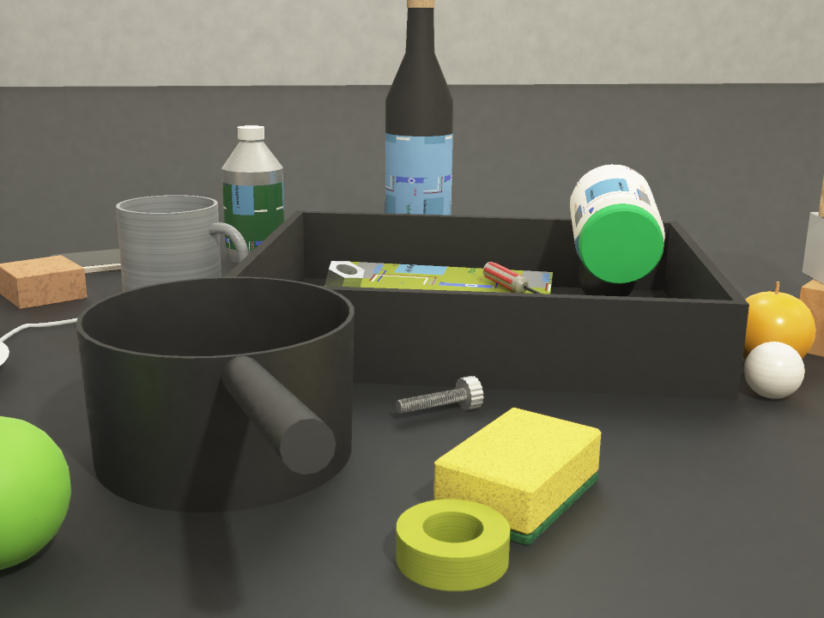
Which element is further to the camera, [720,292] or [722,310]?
[720,292]

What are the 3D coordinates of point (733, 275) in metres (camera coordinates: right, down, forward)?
(0.361, -0.037, 1.065)

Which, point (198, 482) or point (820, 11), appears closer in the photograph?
point (198, 482)

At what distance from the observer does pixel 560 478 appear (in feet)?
1.750

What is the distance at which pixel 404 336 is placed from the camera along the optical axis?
2.379ft

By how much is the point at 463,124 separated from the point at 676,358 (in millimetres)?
1933

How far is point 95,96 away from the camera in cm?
333.8

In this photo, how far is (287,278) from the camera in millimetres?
939

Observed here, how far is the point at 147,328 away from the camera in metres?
0.654

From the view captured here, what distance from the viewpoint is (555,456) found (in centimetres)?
54.0

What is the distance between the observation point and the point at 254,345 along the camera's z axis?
686mm

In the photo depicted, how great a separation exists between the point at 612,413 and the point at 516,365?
0.082 meters

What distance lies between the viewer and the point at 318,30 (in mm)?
3958

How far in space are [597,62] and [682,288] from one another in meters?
3.600

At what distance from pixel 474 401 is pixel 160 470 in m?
0.236

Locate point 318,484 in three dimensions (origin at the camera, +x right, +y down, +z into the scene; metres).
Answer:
(-0.057, 0.106, 0.574)

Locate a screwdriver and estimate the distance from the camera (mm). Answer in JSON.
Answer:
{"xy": [506, 278], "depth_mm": 887}

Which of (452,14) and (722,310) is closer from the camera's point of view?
(722,310)
